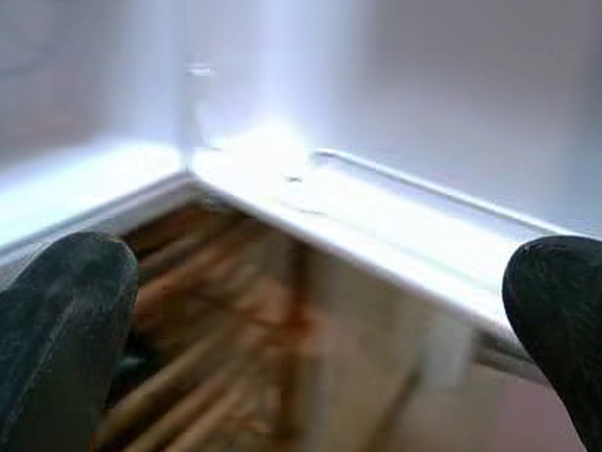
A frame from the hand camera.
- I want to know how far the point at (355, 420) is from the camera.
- 0.932 m, roughly.
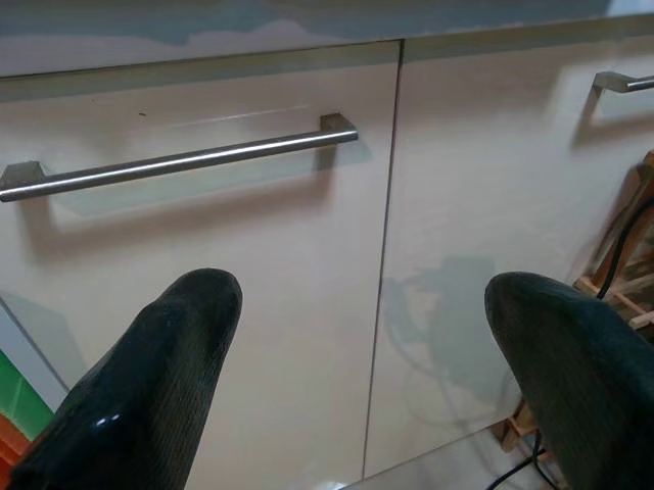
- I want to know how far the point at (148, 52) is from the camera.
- 0.207 m, roughly.
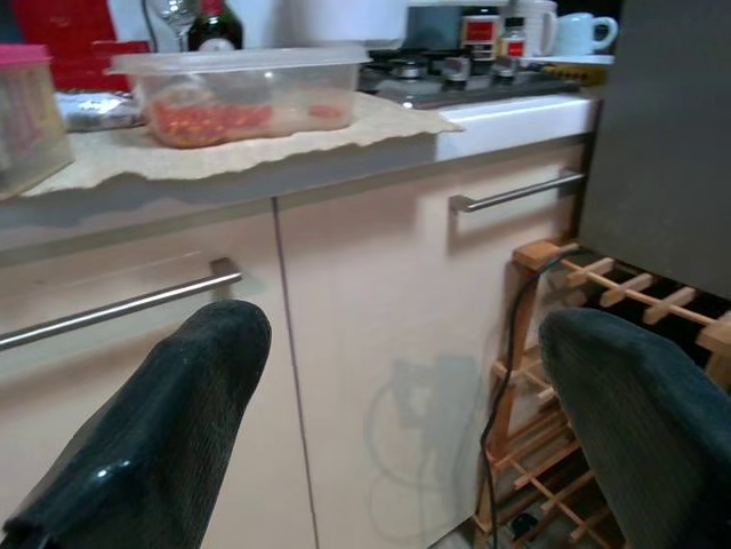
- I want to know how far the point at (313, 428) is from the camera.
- 0.517 m, roughly.
